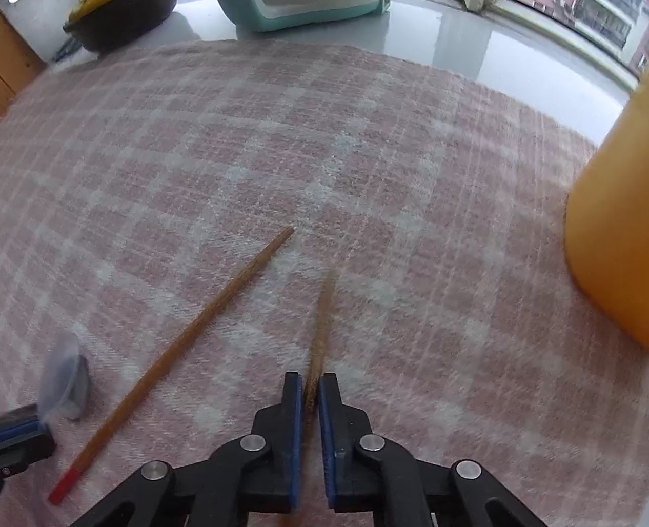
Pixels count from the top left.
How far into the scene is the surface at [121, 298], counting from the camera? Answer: 14.1 cm
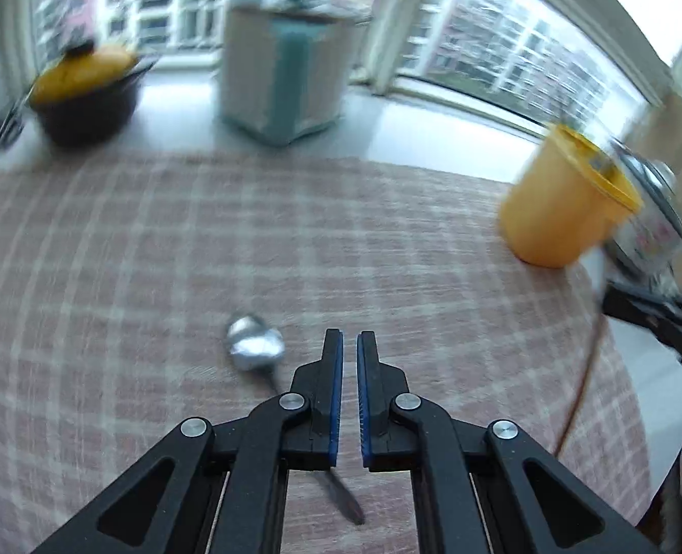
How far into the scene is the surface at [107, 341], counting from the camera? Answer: 17.2 cm
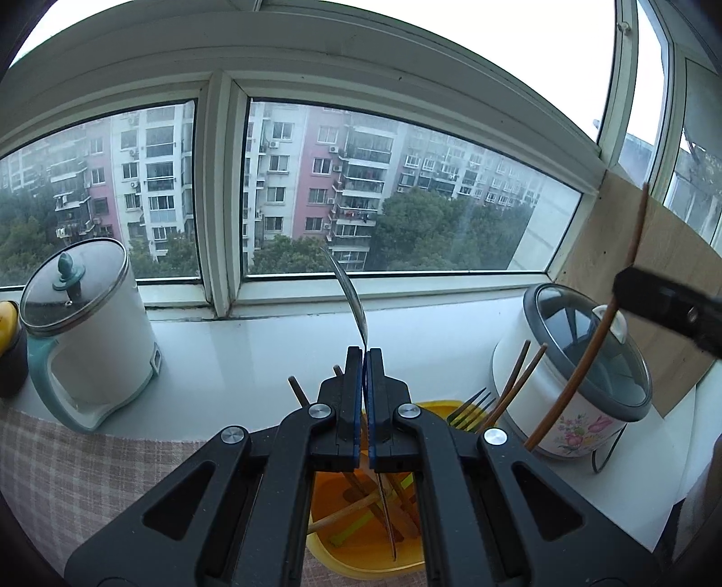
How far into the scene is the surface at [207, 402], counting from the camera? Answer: 27.4 cm
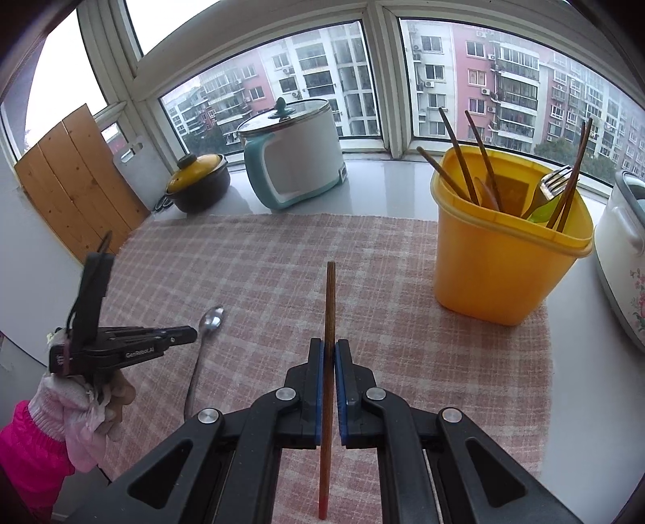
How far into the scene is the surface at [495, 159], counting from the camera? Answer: 17.8 cm
